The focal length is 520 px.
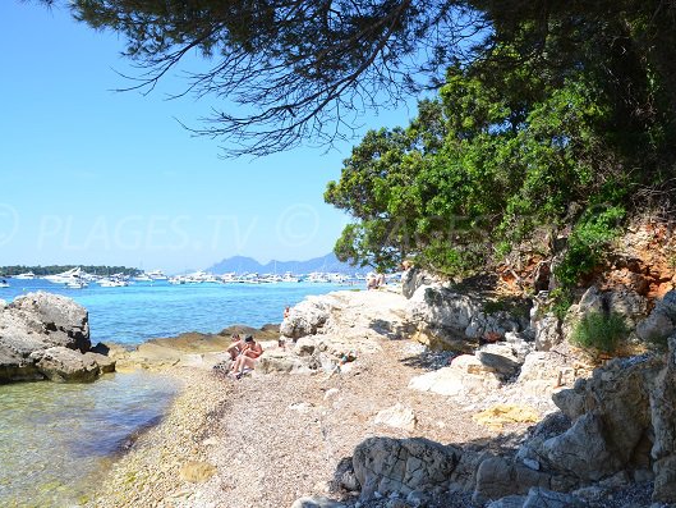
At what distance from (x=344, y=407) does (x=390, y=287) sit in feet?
56.9

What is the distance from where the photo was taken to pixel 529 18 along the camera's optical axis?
545 cm

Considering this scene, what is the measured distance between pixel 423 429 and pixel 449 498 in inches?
123

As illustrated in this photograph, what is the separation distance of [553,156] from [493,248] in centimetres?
224

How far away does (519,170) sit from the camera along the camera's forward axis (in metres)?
10.8

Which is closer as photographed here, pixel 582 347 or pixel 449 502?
pixel 449 502

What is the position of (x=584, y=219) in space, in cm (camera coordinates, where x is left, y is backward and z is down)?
(-466, -986, -65)

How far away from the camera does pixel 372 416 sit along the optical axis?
921 centimetres

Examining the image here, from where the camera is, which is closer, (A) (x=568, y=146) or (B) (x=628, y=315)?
(B) (x=628, y=315)

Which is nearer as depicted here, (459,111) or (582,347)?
(582,347)

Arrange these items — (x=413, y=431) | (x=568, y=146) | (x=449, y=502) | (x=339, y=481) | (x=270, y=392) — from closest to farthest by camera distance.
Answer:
1. (x=449, y=502)
2. (x=339, y=481)
3. (x=413, y=431)
4. (x=568, y=146)
5. (x=270, y=392)

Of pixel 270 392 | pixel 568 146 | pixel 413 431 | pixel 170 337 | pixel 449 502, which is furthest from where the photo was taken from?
pixel 170 337

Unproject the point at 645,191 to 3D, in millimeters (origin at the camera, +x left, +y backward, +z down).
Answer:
(-5431, -9213, -1103)

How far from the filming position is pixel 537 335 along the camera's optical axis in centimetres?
1023

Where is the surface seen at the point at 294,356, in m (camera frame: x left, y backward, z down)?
(1.28, -15.32, 3.01)

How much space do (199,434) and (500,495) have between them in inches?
265

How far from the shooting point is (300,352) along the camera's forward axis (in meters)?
16.3

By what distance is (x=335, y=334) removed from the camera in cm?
1672

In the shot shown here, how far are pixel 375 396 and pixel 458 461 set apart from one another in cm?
516

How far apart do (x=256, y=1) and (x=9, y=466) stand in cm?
827

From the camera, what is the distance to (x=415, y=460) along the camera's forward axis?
560cm

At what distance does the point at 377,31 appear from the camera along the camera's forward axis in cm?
560

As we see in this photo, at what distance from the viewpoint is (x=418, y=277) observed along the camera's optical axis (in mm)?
18737
